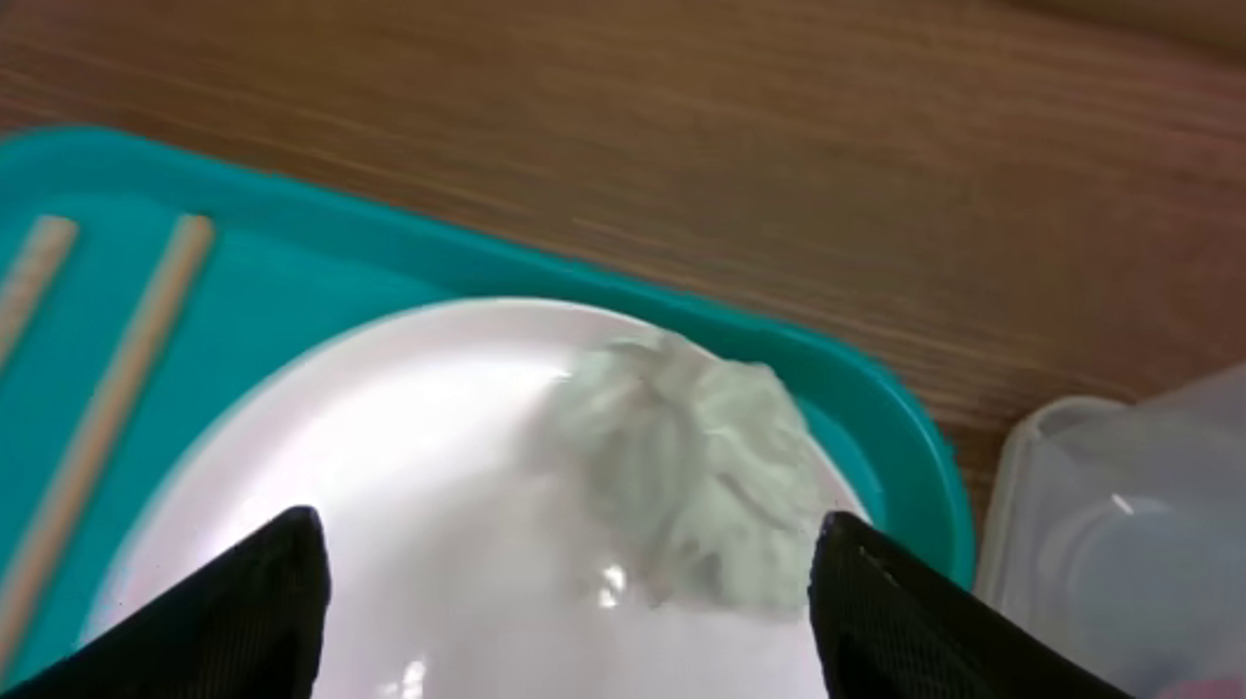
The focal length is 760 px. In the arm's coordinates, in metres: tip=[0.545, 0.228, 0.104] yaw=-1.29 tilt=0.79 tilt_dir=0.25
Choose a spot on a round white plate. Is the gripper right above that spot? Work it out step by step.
Round white plate: at (486, 608)
Going straight down, the gripper lands at: (553, 557)
Offset right in the picture ≈ -0.016 m
Offset up in the picture ≈ -0.011 m
Picture right, in the arm's axes = (cos(yaw), sin(yaw)) = (cos(-1.29), sin(-1.29)) = (0.277, -0.961)
Picture up, in the arm's axes = (-sin(yaw), cos(yaw)) = (0.961, 0.277)
Move = offset right * picture right + offset up * picture up = -0.016 * (0.277, -0.961) + (-0.011) * (0.961, 0.277) = (-0.015, 0.012) m
Goal = tip + move = (0.545, 0.228) + (-0.015, 0.012) = (0.530, 0.240) m
Length of the move = sqrt((-0.015)^2 + 0.012^2) = 0.019 m
Lined up (within 0.02 m)? 0.019 < 0.02, so yes
